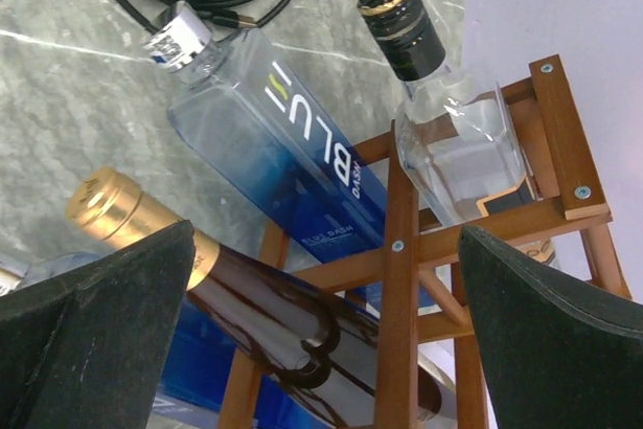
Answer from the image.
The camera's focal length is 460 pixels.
To reach the black cap at [389, 4], which vertical direction in the picture must the wine rack at [571, 209] travel? Up.
Is a 7 cm forward movement of the gripper going to undershoot the black cap at [389, 4] with the fingertips? Yes or no? Yes.
Horizontal centring check: should the wine rack at [571, 209] move left or right, with the camera held still? Left.
In this view, are the fingertips located to the left of the black cap at [389, 4]? Yes or no? Yes.
Compared with the wine bottle at [305, 335], which side is the wine rack at [571, 209] on in the image, left or right? Right.
